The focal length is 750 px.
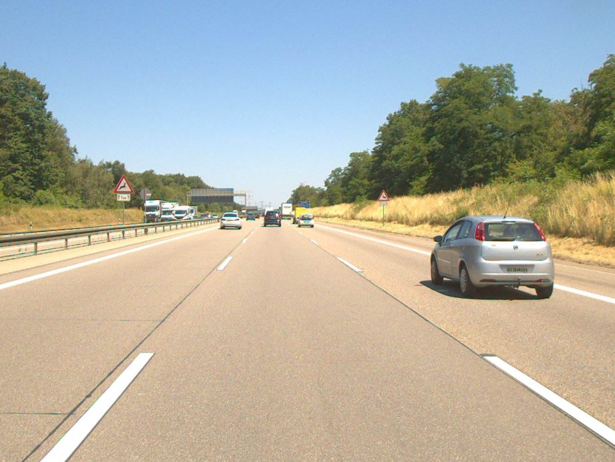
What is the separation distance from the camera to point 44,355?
7854 millimetres

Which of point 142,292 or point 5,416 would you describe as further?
point 142,292

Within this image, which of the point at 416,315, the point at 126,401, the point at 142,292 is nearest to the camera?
the point at 126,401

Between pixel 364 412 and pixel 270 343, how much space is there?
3.13 meters

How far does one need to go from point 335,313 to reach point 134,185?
32.8 metres

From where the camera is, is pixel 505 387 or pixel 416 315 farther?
pixel 416 315

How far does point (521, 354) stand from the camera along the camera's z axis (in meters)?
8.24

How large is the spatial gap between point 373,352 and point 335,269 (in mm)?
11996

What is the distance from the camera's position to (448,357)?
800 centimetres

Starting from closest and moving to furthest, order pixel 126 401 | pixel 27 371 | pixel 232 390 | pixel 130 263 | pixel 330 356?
pixel 126 401
pixel 232 390
pixel 27 371
pixel 330 356
pixel 130 263

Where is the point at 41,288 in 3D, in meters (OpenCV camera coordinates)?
(-5.13, 1.06, 14.40)

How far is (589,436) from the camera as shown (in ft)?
17.2

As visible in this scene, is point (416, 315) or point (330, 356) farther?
point (416, 315)

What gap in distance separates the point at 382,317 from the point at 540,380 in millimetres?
4085

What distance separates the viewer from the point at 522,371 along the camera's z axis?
24.1ft

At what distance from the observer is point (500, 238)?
12.8 m

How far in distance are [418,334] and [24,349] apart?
4.64 metres

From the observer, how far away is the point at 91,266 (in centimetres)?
2005

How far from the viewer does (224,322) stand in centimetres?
1033

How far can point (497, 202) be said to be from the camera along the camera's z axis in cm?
4345

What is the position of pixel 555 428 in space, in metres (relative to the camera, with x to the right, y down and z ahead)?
(1.80, 1.36, 5.55)

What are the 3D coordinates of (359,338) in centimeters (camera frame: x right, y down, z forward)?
(64, 124, 919)

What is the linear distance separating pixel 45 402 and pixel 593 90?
2975 inches
